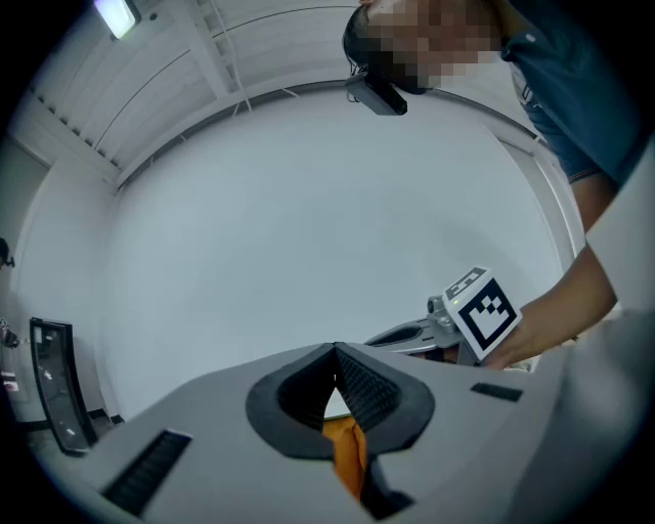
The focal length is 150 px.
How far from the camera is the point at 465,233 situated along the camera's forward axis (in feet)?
1.64

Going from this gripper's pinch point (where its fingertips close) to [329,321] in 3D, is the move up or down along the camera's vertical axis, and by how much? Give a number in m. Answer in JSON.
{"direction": "down", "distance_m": 0.137}

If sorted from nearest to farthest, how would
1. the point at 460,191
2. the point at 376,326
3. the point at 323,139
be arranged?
the point at 376,326, the point at 460,191, the point at 323,139

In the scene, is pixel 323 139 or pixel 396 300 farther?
pixel 323 139

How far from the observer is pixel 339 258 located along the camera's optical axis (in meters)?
0.53

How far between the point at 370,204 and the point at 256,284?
522 millimetres

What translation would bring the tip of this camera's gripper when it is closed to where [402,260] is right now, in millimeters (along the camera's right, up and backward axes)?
(244, 65, -395)

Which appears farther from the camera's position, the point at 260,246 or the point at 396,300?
the point at 260,246

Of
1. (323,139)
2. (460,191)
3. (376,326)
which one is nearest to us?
(376,326)

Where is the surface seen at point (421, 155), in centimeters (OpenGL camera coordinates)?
(44.4, 53.1, -59.4)

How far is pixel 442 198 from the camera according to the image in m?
0.54

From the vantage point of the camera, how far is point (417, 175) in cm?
57.0

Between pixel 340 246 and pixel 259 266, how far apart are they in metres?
0.30

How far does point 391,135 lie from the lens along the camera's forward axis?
63.4cm

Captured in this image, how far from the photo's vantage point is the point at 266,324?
50.0 centimetres

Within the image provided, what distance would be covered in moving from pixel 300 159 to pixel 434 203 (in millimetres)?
622

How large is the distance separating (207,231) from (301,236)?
0.47 metres

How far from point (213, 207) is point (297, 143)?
20.64 inches

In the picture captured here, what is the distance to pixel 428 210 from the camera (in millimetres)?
533

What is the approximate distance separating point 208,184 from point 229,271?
0.55 meters

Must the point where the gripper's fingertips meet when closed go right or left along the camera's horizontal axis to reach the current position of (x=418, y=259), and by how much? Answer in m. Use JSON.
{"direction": "right", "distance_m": 0.303}

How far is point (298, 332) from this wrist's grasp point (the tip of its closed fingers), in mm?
433

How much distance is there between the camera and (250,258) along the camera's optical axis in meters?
0.55

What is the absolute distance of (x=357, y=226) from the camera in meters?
0.54

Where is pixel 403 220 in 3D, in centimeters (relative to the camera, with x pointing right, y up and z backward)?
(27.6, 16.2, -53.3)

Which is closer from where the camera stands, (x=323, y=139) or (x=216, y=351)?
(x=216, y=351)

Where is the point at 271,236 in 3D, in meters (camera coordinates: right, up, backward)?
(-0.220, 0.103, -0.562)
